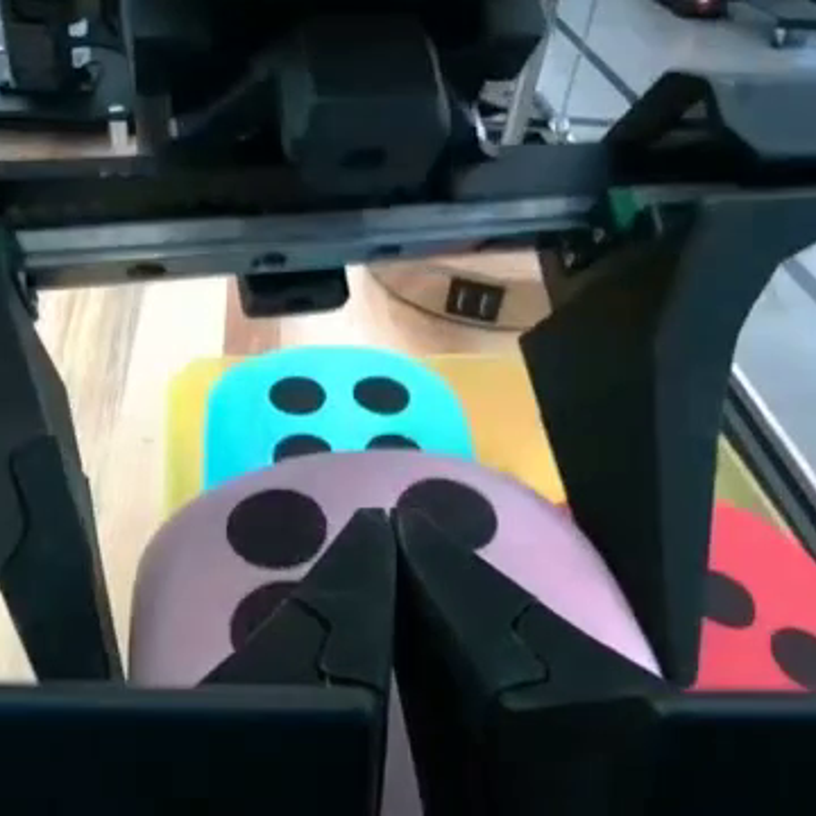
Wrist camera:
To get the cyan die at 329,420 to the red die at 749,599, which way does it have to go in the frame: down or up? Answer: down
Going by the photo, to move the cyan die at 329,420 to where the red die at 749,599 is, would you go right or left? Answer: right
